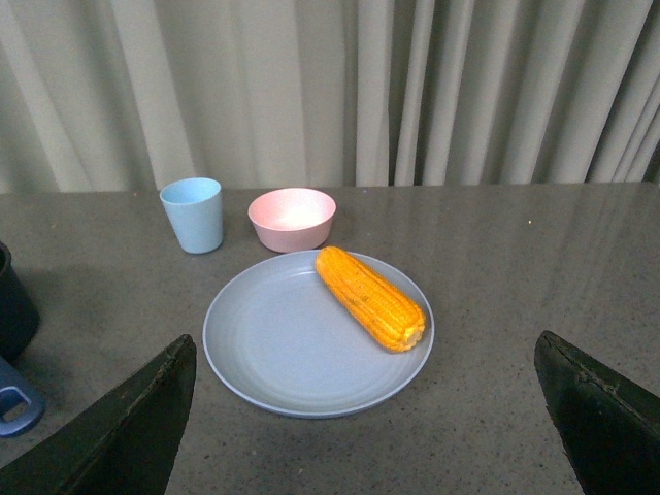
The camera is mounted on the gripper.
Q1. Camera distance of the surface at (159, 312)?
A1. Roughly 45.6 centimeters

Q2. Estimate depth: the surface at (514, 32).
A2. Roughly 60.1 centimeters

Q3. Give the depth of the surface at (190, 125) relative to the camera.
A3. Roughly 66.3 centimeters

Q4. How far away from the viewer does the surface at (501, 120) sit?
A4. Roughly 70.2 centimeters

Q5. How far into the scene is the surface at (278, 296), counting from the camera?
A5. Roughly 46.7 centimeters

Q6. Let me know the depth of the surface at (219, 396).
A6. Roughly 36.2 centimeters

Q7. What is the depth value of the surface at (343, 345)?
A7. Roughly 40.6 centimeters

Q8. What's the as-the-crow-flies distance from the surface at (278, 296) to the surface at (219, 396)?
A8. Roughly 13.7 centimeters

